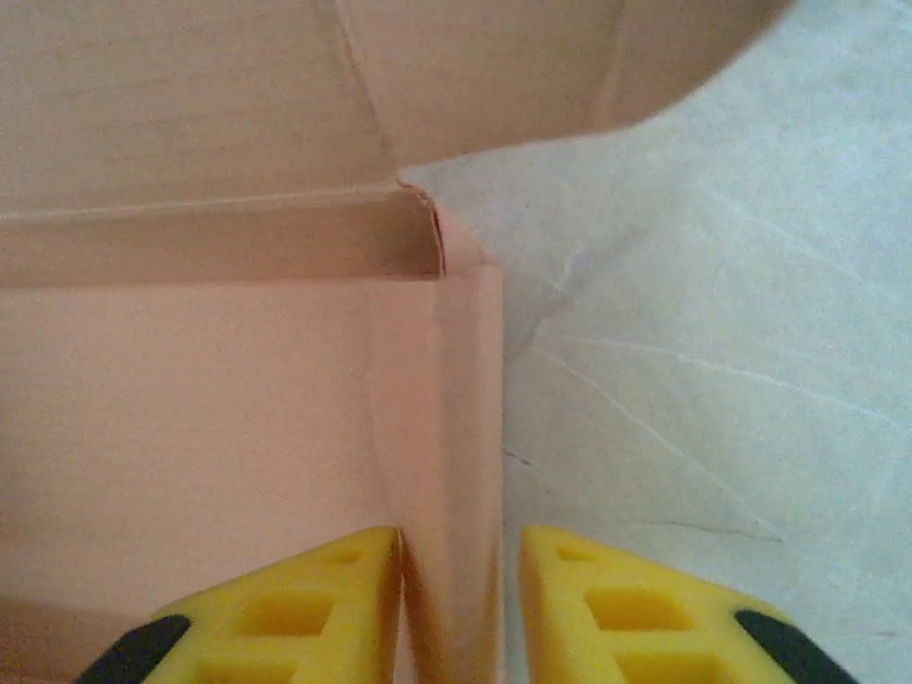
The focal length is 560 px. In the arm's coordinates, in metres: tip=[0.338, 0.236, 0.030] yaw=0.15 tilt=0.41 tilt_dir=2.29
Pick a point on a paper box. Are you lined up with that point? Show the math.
Paper box: at (251, 328)
Spot straight below the gripper: (458, 555)
Gap right in the picture ≈ -0.044 m
Gap up in the picture ≈ 0.036 m
Picture right, in the arm's axes = (cos(yaw), sin(yaw)) = (cos(0.15), sin(0.15)) = (0.989, 0.149)
Picture up, in the arm's axes = (-sin(yaw), cos(yaw)) = (-0.149, 0.989)
Move = gap right × picture right + gap up × picture up = -0.044 × (0.989, 0.149) + 0.036 × (-0.149, 0.989) = (-0.049, 0.029) m
New position = tip + move = (0.338, 0.236) + (-0.049, 0.029) = (0.289, 0.265) m
Distance to move = √((-0.049)² + 0.029²) = 0.057 m
Lined up (within 0.02 m)? 0.057 ≥ 0.02, so no
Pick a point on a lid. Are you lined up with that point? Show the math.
Lid: at (140, 103)
Spot straight below the gripper: (458, 555)
Gap right in the picture ≈ -0.067 m
Gap up in the picture ≈ 0.081 m
Picture right, in the arm's axes = (cos(yaw), sin(yaw)) = (cos(0.15), sin(0.15)) = (0.989, 0.149)
Picture up, in the arm's axes = (-sin(yaw), cos(yaw)) = (-0.149, 0.989)
Move = gap right × picture right + gap up × picture up = -0.067 × (0.989, 0.149) + 0.081 × (-0.149, 0.989) = (-0.078, 0.070) m
New position = tip + move = (0.338, 0.236) + (-0.078, 0.070) = (0.260, 0.306) m
Distance to move = √((-0.078)² + 0.070²) = 0.105 m
Lined up (within 0.02 m)? 0.105 ≥ 0.02, so no
